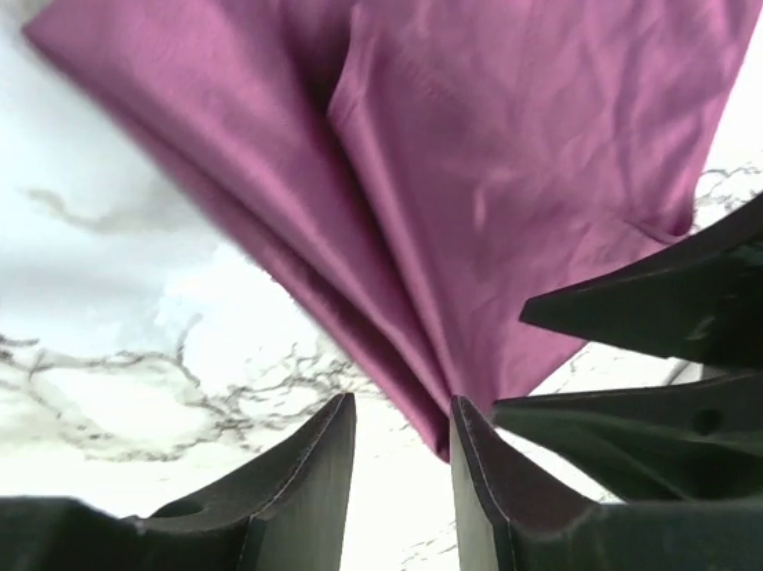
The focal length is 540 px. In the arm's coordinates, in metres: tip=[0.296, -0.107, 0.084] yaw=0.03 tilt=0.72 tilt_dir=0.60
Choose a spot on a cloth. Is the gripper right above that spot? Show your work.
Cloth: at (431, 164)
Where the gripper would land: (292, 312)
Error right in the picture ≈ 0.061 m
Error up in the picture ≈ 0.046 m
Picture right, in the arm's axes = (cos(yaw), sin(yaw)) = (cos(0.03), sin(0.03)) = (1.000, 0.030)
Picture up, in the arm's axes = (-sin(yaw), cos(yaw)) = (-0.030, 1.000)
Move = error right × picture right + error up × picture up = 0.061 × (1.000, 0.030) + 0.046 × (-0.030, 1.000) = (0.060, 0.048) m
Goal = tip + move = (0.296, -0.107) + (0.060, 0.048) = (0.356, -0.059) m
Length of the move = √(0.060² + 0.048²) = 0.077 m
Lined up (within 0.02 m)? 0.077 ≥ 0.02, so no
